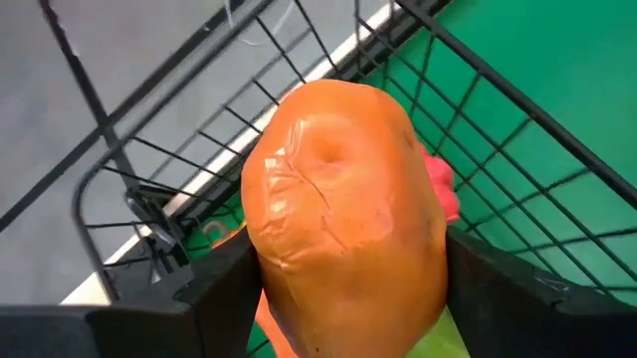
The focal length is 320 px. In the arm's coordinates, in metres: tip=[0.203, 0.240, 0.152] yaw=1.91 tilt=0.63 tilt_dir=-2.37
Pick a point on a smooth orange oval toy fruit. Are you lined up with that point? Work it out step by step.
Smooth orange oval toy fruit: pixel (345, 215)
Spot straight below the gripper: (351, 238)
Gap right in the picture: about 0.005 m
Gap up in the picture: about 0.005 m
Picture right, in the arm's axes = (cos(yaw), sin(yaw)) = (cos(1.91), sin(1.91)) = (-0.333, 0.943)
Picture up, in the arm's axes = (-sin(yaw), cos(yaw)) = (-0.943, -0.333)
Move = gap right * picture right + gap up * picture up = 0.005 * (-0.333, 0.943) + 0.005 * (-0.943, -0.333) = (-0.006, 0.003) m
New position = tip + move = (0.203, 0.240) + (-0.006, 0.003) = (0.197, 0.243) m
Length of the move = sqrt((-0.006)^2 + 0.003^2) = 0.007 m
Lined up (within 0.02 m)? 0.007 < 0.02, so yes
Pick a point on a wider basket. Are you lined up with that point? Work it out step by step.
Wider basket: pixel (496, 125)
Spot straight below the gripper: (351, 238)
Gap right in the picture: about 0.084 m
Gap up in the picture: about 0.092 m
Picture right, in the arm's axes = (cos(yaw), sin(yaw)) = (cos(1.91), sin(1.91)) = (-0.333, 0.943)
Picture up, in the arm's axes = (-sin(yaw), cos(yaw)) = (-0.943, -0.333)
Move = gap right * picture right + gap up * picture up = 0.084 * (-0.333, 0.943) + 0.092 * (-0.943, -0.333) = (-0.115, 0.049) m
New position = tip + move = (0.203, 0.240) + (-0.115, 0.049) = (0.088, 0.289) m
Length of the move = sqrt((-0.115)^2 + 0.049^2) = 0.125 m
Lined up (within 0.02 m)? 0.125 >= 0.02, so no
